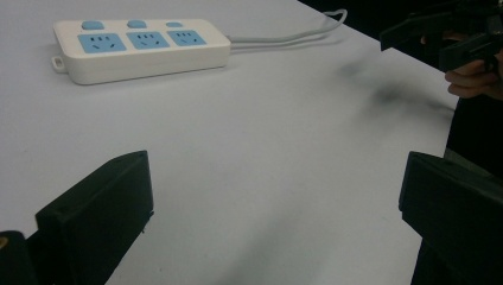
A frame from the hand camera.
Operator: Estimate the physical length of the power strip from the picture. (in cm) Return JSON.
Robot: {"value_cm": 16.0}
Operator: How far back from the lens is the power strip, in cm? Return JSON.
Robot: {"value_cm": 23.2}
